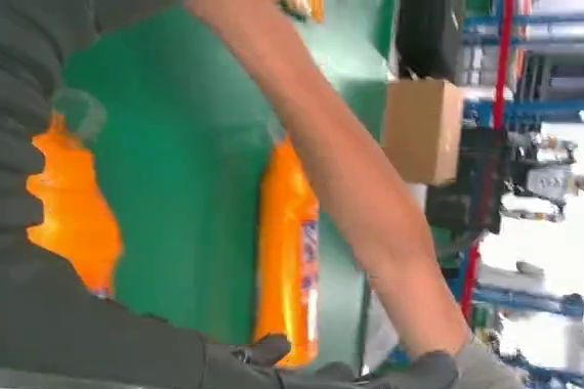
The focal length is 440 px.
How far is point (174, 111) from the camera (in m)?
0.376
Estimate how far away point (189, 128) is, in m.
0.397
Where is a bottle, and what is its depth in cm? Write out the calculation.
Pixel: (288, 261)
Edge pixels: (258, 252), (318, 253)
Apparent span = sqrt((318 - 258)**2 + (253 - 252)**2) = 60 px
Real span ~ 6.9 cm
Distance = focal length * real span / apparent span = 440 * 6.9 / 60 = 50.6 cm
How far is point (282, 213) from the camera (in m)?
0.487
